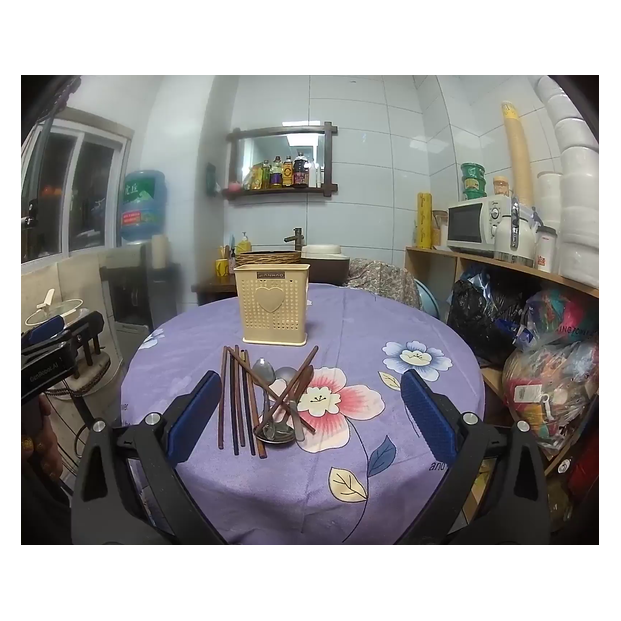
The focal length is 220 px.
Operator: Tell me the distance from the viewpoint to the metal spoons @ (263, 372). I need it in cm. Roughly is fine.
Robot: Somewhere near 32 cm.
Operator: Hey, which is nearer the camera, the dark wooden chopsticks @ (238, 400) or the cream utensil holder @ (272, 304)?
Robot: The dark wooden chopsticks, I think.
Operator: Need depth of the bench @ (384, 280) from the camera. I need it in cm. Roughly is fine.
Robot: I'd estimate 101 cm.
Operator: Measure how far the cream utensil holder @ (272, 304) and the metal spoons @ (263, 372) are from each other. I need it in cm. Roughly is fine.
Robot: About 14 cm, straight-line.
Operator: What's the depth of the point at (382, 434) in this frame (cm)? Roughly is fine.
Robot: 22 cm from the camera.
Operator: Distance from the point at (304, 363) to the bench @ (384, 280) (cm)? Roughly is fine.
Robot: Looks like 78 cm.
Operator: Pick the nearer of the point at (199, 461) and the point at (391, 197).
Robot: The point at (199, 461), it seems.
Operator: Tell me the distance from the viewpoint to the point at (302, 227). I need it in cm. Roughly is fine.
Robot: 141 cm, roughly.
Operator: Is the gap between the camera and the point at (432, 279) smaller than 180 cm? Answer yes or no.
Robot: Yes
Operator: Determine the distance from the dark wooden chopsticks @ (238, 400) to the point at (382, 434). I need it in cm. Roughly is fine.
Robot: About 19 cm, straight-line.
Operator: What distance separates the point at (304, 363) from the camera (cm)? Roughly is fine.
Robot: It's about 36 cm away.
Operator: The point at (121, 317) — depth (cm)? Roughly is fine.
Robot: Looks like 91 cm.
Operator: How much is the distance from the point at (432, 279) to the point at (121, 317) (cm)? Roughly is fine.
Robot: About 197 cm apart.
